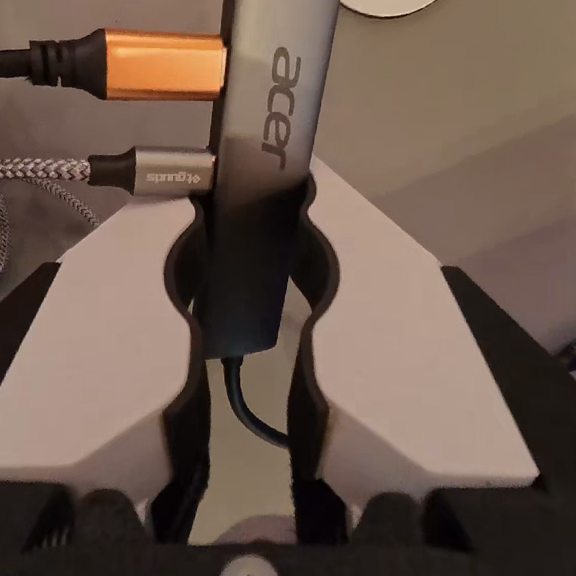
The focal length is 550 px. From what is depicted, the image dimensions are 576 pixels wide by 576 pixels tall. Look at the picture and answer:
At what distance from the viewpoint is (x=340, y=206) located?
10.9 centimetres

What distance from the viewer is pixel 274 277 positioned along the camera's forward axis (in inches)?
4.79

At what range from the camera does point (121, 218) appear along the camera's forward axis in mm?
102

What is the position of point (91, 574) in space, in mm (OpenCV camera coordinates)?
(-18, 26, 54)

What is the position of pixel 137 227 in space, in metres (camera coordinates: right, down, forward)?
(-0.028, -0.012, 0.100)

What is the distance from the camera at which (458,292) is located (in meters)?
0.093

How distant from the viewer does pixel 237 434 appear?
0.759 feet

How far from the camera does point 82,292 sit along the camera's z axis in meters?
0.087

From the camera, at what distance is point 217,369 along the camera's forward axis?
8.96 inches

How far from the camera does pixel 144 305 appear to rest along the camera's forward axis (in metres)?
0.085

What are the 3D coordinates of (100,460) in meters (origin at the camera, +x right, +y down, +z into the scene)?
(-0.022, 0.019, 0.066)

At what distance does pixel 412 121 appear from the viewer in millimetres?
211
